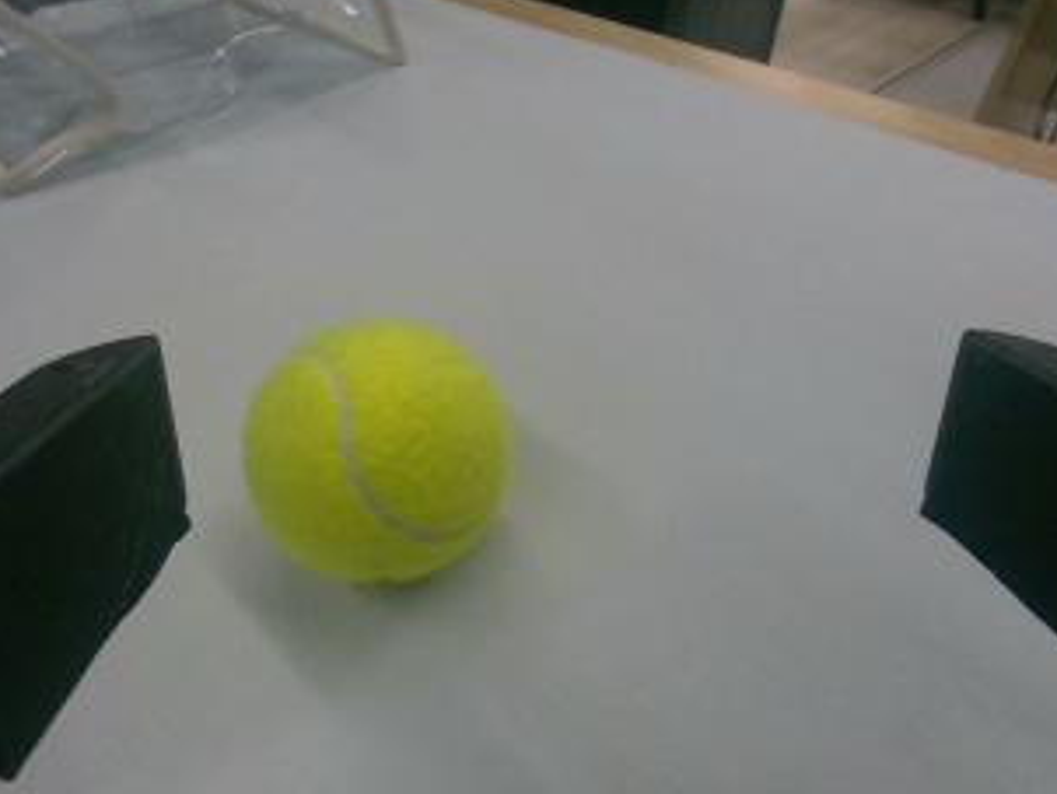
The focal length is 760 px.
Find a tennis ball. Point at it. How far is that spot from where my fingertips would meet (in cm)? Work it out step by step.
Where the fingertips would meet: at (559, 418), depth ≈ 11.2 cm
Tennis ball: at (379, 449), depth ≈ 16.4 cm
Forward = object depth - fingertip depth = 16.4 - 11.2 = 5.2 cm
Right of the fingertips ≈ -3.5 cm
Down from the fingertips ≈ 1.0 cm
Total distance = sqrt(forward^2 + right^2 + down^2) = sqrt(5.2^2 + (-3.5)^2 + 1.0^2) = 6.3 cm
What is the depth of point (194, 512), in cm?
22.1
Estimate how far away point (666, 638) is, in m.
0.193
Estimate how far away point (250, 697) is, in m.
0.181
